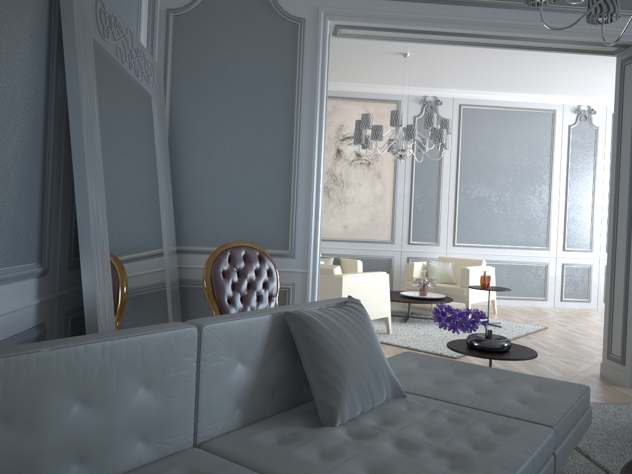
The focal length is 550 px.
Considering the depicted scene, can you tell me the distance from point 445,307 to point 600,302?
570 cm

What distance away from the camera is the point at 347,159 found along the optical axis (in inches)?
275

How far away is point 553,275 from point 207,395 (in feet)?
21.9

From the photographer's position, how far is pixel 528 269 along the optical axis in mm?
7143

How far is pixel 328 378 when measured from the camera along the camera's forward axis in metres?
1.59

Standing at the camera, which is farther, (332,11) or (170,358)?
(332,11)

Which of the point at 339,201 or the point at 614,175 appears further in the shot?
the point at 339,201

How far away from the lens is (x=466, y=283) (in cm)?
591

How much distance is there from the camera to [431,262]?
6.56 meters

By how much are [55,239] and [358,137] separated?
4.03 metres

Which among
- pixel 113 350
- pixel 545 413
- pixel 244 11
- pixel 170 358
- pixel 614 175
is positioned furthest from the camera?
pixel 614 175

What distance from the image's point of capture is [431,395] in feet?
6.26

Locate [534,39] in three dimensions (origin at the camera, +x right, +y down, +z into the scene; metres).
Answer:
(1.39, -1.19, 3.47)

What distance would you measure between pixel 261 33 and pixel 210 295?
1.59 meters

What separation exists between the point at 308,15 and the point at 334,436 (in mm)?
2582

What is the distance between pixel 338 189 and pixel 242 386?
5529mm

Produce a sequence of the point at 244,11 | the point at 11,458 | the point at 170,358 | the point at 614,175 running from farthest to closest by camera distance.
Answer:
the point at 614,175 > the point at 244,11 > the point at 170,358 > the point at 11,458

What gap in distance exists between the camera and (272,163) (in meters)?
3.29

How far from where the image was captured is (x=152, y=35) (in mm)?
3088

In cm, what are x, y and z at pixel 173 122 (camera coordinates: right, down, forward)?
(-84, -62, 325)

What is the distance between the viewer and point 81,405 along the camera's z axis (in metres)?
1.16

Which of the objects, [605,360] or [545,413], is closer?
[545,413]

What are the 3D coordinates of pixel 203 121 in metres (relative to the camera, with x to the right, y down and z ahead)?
(-0.67, -0.63, 3.26)
